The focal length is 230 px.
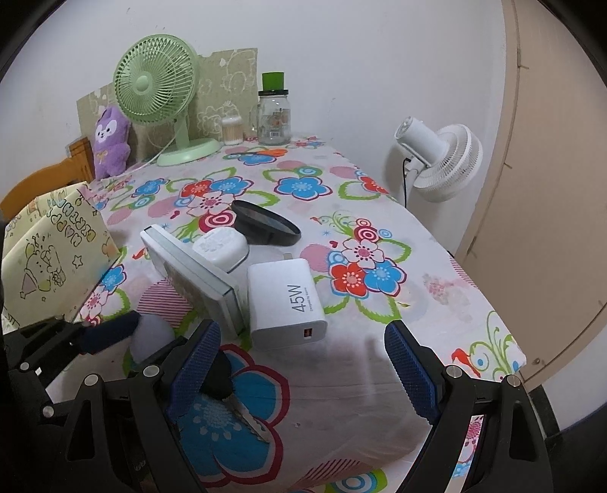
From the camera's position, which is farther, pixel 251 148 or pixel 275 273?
pixel 251 148

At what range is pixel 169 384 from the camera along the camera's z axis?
61mm

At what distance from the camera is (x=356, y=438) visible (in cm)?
9.5

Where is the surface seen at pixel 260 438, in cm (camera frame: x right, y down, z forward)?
(-2.3, 10.5, 9.5)

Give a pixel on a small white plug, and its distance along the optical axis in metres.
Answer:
(222, 249), 0.191 metres

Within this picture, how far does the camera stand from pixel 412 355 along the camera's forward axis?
0.080 m

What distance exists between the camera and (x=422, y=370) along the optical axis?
0.070 m

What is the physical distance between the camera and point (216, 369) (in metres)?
0.123

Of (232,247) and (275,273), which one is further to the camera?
(232,247)

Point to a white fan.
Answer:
(436, 159)

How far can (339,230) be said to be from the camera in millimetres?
249

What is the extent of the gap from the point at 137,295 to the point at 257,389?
141 mm

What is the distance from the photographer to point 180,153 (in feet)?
1.535

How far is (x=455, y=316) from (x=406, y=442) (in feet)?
0.366

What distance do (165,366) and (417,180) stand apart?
0.772 meters

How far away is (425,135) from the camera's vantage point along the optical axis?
0.561 meters

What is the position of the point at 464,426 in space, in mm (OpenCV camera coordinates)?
(46, 49, 39)

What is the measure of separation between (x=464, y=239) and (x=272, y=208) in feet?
4.099

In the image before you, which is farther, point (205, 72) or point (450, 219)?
point (450, 219)
